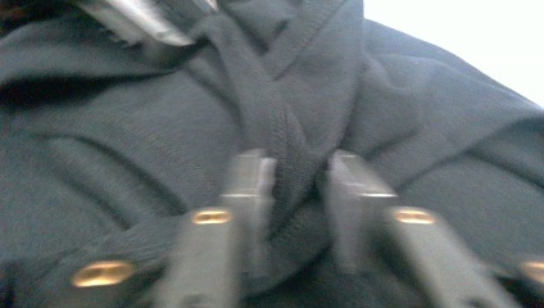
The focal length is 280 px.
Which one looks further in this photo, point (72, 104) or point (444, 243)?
point (72, 104)

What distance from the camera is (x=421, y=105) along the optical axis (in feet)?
0.378

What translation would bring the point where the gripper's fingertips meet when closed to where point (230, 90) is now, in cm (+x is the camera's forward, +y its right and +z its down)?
(0.4, -2.6, -3.3)

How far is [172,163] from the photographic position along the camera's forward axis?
9.8 centimetres

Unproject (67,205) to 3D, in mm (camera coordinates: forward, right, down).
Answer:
(95, -70, 18)

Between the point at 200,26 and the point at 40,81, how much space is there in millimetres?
75

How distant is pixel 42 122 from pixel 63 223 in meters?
0.053

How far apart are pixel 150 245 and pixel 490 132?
0.126m

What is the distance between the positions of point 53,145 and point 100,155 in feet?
0.077

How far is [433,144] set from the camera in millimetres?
104

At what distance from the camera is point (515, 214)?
0.302 ft

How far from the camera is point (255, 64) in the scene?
0.386 feet

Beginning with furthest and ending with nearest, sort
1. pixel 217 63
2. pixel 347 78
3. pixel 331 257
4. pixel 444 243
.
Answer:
pixel 217 63 > pixel 347 78 > pixel 331 257 > pixel 444 243

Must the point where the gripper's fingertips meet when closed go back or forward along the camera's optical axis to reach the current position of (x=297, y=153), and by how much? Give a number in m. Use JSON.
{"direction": "back", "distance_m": 0.021}

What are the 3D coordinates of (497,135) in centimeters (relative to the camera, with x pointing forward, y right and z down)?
(10.8, 8.8, -0.7)

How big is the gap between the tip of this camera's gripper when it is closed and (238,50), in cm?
5.9

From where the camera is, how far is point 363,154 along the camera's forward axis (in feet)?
0.328

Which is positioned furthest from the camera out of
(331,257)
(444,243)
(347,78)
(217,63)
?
(217,63)

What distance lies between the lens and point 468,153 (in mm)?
106

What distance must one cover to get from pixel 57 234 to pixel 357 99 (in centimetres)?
11.9

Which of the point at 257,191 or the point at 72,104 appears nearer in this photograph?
the point at 257,191

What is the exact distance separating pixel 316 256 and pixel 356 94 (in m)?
0.064

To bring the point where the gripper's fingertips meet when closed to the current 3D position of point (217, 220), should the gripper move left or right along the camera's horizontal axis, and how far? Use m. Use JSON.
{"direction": "left", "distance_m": 0.021}

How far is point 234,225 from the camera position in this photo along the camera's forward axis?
2.50 inches

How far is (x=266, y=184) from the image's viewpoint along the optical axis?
82mm

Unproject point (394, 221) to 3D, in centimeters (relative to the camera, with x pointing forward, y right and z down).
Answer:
(6.4, 2.9, 1.6)

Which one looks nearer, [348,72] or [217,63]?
[348,72]
